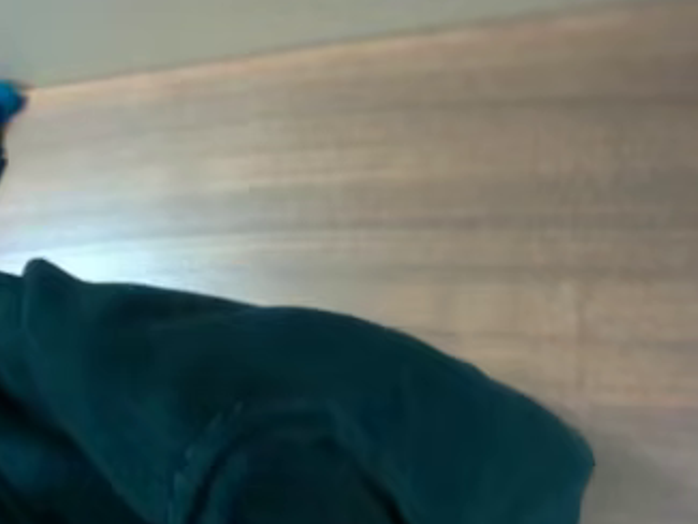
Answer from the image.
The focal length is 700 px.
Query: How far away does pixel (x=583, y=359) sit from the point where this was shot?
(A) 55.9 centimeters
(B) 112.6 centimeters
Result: A
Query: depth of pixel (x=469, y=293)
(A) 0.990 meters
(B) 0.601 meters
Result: B
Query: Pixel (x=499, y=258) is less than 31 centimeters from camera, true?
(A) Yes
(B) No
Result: B
